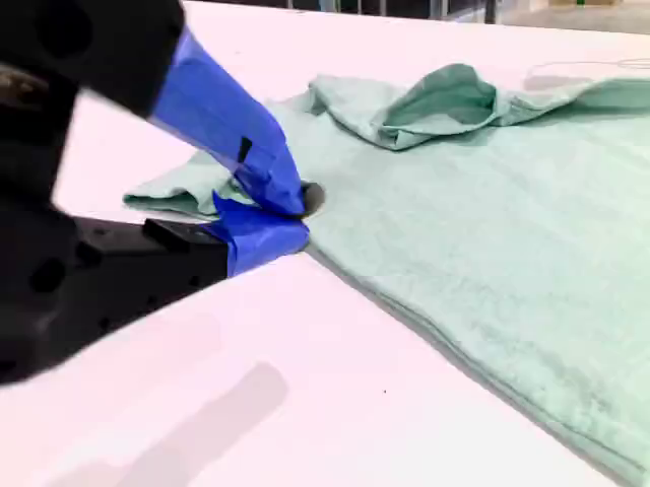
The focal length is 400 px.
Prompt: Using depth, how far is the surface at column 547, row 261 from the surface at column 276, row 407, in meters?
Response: 0.105 meters

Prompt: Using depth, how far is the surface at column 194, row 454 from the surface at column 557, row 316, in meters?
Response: 0.114 meters

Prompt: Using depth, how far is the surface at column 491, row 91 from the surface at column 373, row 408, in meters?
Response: 0.193 meters

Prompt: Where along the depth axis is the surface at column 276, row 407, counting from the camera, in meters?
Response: 0.114 meters

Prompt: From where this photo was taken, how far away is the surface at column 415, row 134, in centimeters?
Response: 21.5 centimeters

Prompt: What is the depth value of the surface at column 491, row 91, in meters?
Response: 0.225 meters

